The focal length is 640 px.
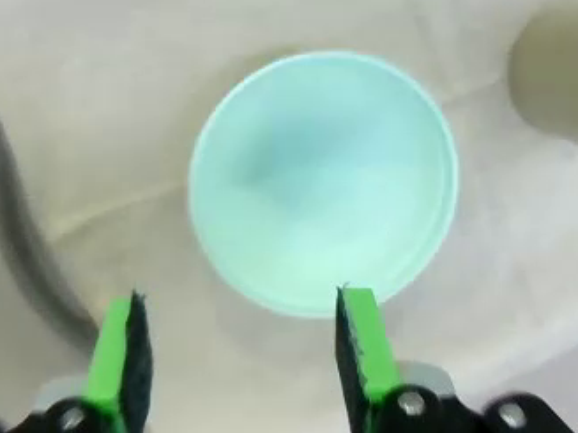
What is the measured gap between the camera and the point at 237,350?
12.70 inches

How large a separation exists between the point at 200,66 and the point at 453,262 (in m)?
0.166

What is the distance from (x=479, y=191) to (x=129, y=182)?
17.8 centimetres

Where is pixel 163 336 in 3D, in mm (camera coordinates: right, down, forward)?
(-62, 60, 312)

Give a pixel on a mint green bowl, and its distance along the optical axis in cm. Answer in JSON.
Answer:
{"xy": [322, 182], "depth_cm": 27.9}

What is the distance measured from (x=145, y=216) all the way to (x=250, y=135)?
0.231 feet

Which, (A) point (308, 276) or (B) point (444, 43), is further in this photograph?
(B) point (444, 43)

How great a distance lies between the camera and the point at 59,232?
287 mm

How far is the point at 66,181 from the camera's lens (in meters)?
0.281

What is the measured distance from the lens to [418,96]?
10.07 inches

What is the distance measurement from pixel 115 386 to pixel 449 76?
0.245 metres

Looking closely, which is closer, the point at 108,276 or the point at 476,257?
the point at 108,276

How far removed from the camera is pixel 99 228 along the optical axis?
0.956 ft

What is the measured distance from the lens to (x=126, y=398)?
4.76 inches

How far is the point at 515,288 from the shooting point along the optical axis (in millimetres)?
343

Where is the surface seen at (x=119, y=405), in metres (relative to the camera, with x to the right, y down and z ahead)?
(-0.032, 0.036, 0.116)

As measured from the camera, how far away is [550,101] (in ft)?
0.913
